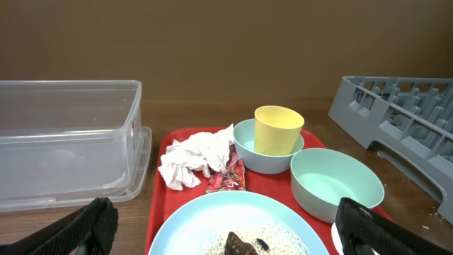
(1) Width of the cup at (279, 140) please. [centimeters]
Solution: 6.6 centimeters.
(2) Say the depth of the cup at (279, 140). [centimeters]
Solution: 34.0 centimeters.
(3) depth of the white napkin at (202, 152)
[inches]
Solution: 14.3 inches.
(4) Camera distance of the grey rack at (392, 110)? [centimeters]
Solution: 41.7 centimeters.
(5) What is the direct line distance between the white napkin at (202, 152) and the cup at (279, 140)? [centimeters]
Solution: 12.1 centimeters.
